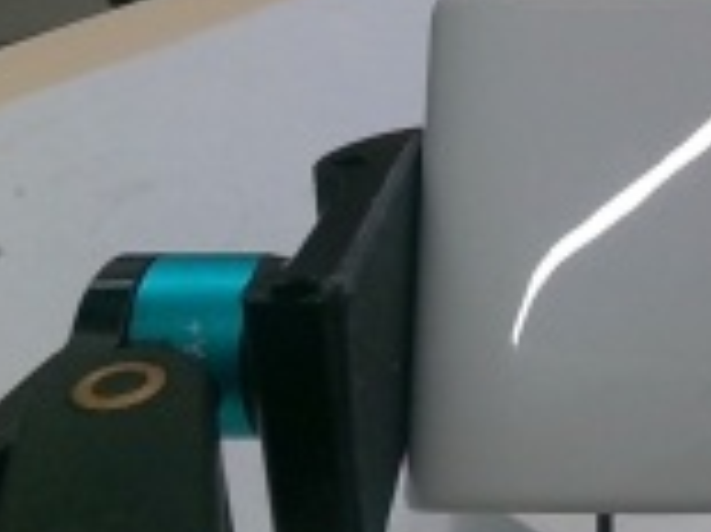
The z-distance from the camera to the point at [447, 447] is 9.3 cm.
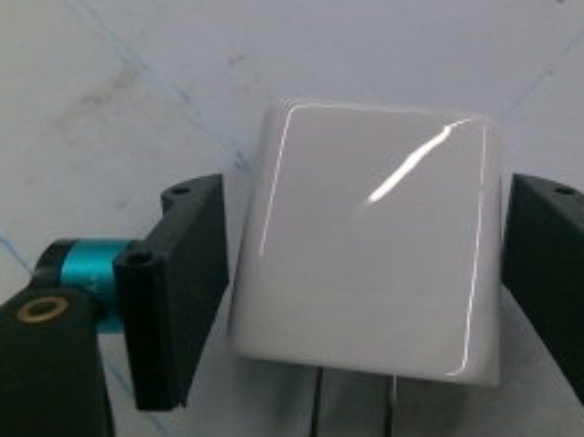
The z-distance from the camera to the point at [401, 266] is 7.5 cm.
